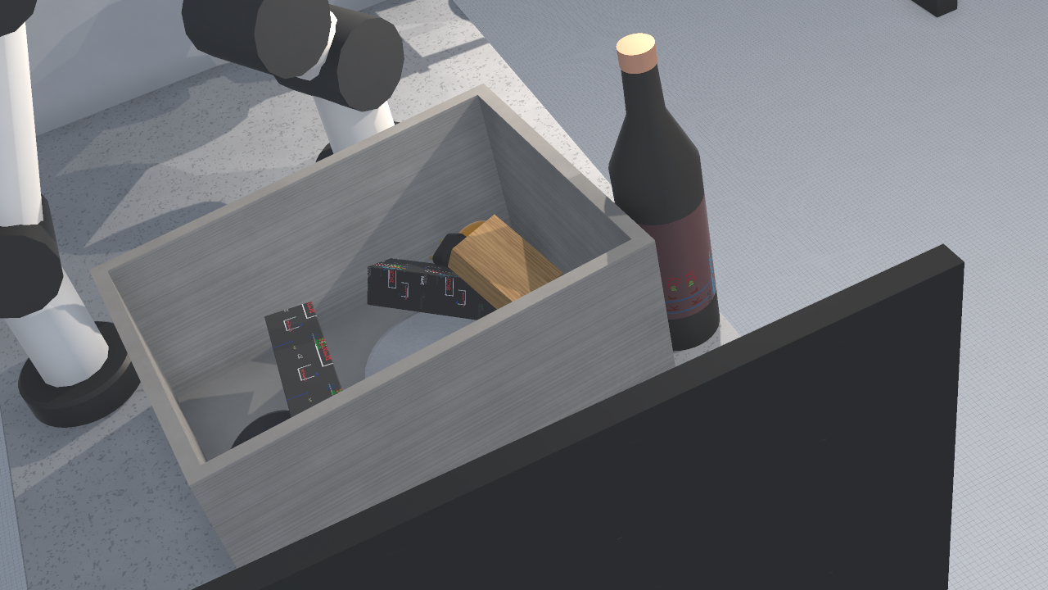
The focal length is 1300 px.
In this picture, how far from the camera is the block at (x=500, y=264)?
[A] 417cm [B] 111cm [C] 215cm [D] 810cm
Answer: B
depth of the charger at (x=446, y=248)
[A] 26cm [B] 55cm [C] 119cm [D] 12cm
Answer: C
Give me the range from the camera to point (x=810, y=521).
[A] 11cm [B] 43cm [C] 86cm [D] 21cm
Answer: C
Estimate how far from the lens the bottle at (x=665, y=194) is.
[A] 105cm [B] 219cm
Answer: A
